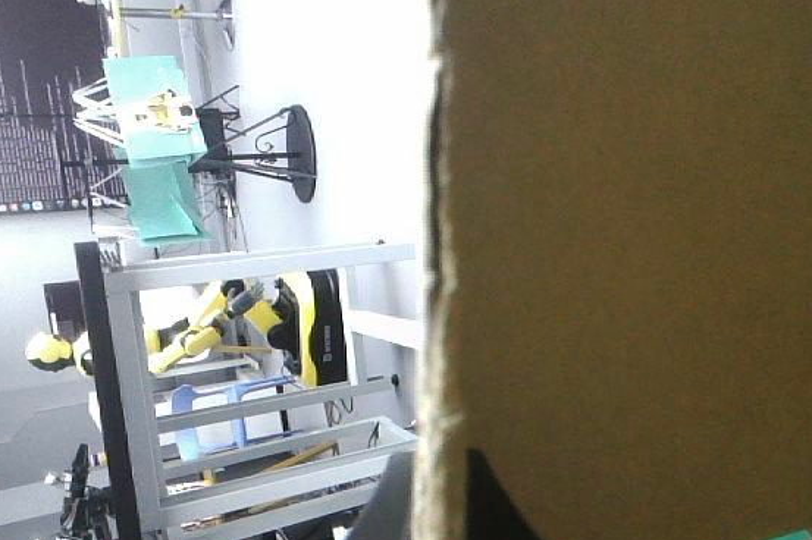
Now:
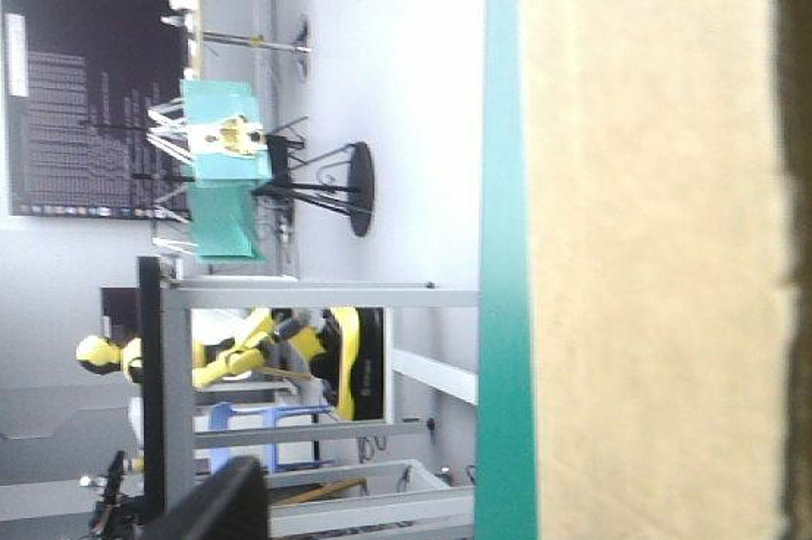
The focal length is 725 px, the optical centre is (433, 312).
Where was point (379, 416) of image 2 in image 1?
[344, 378]
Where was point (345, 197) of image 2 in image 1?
[286, 163]
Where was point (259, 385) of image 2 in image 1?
[219, 364]
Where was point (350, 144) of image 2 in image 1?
[285, 108]
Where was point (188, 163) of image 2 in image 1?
[120, 145]
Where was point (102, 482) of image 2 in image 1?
[67, 477]
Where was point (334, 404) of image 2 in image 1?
[297, 373]
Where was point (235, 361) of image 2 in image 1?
[191, 342]
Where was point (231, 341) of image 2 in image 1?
[185, 322]
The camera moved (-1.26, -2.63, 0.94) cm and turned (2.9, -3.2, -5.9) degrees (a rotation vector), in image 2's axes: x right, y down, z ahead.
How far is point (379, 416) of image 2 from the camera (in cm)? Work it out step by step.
In image 1: (344, 378)
Lens distortion: small
Without the rotation = (344, 378) rotated by (-2.9, 3.2, 5.9) degrees = (376, 407)
Shift in y = 407 − 416 = -9 px, too small to triangulate
Depth ≈ 300.1 cm
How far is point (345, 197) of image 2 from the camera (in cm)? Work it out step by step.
In image 1: (286, 163)
Lens distortion: small
Without the rotation = (286, 163) rotated by (-2.9, 3.2, 5.9) degrees = (343, 190)
Shift in y = 190 − 197 = -7 px, too small to triangulate
Depth ≈ 358.5 cm
